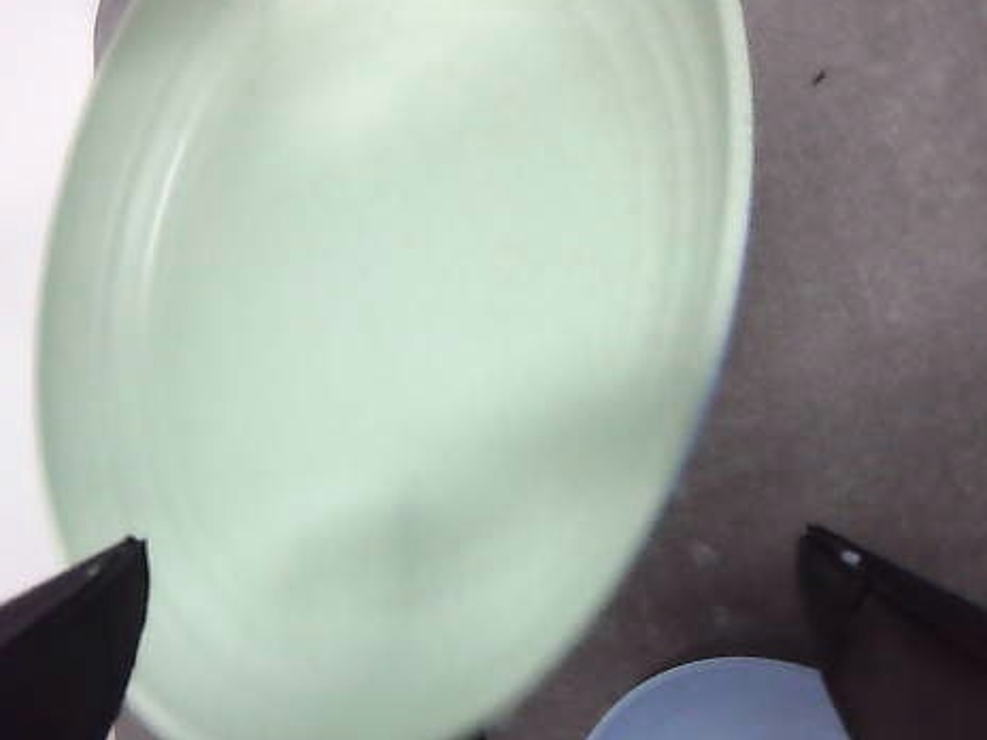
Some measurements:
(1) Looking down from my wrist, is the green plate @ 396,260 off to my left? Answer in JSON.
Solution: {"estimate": true}
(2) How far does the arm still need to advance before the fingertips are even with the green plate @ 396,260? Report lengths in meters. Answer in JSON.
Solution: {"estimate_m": 0.12}
